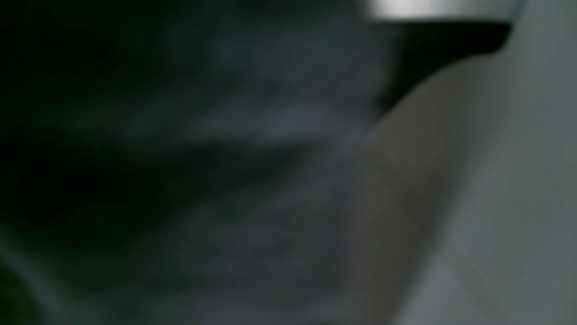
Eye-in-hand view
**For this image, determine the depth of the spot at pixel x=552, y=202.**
Looks like 127mm.

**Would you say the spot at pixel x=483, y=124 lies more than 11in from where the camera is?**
no

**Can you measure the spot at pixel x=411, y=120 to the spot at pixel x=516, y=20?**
roughly 74mm

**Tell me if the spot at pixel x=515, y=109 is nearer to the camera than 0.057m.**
no

